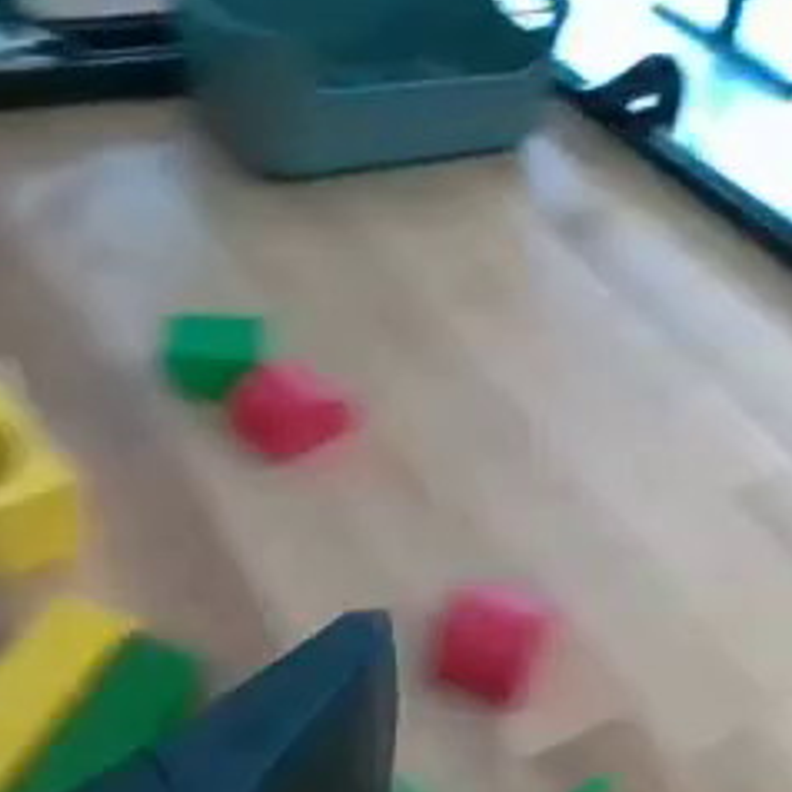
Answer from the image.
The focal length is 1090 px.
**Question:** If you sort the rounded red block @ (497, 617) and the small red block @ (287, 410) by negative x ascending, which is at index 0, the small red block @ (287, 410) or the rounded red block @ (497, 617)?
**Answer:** the rounded red block

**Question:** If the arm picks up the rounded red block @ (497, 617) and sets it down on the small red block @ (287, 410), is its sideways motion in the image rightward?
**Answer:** no

